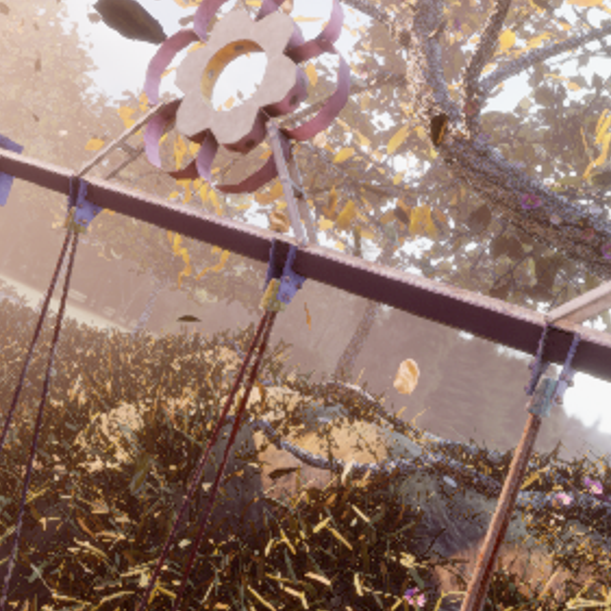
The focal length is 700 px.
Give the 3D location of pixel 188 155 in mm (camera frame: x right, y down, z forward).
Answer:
(-3935, -4895, 22126)

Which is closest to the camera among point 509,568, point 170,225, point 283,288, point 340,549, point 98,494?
point 283,288

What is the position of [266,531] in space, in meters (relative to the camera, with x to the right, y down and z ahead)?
(-0.67, 3.31, 10.41)

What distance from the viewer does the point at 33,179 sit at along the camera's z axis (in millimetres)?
3902

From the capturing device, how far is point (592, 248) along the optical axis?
14.6 m

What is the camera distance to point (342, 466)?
1246cm

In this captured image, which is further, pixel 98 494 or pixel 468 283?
pixel 468 283

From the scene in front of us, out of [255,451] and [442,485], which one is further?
[442,485]

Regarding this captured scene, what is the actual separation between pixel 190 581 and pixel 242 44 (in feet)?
26.1

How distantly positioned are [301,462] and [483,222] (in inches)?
465

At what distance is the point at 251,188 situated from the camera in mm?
3267

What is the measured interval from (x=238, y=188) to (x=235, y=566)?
8045 millimetres

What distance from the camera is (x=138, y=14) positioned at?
3453mm

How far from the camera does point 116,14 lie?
348 centimetres

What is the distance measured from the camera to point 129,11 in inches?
136

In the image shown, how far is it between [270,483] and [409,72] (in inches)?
391

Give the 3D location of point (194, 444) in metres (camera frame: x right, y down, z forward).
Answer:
(-1.80, 2.16, 10.76)

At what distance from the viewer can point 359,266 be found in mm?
2833

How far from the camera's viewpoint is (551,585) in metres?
12.3

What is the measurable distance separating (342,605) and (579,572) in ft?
16.4

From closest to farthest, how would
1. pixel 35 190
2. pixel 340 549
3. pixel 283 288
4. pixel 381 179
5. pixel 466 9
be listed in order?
pixel 283 288, pixel 340 549, pixel 381 179, pixel 466 9, pixel 35 190

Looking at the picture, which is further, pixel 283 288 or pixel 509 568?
pixel 509 568

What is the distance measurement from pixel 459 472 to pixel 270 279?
1125 centimetres
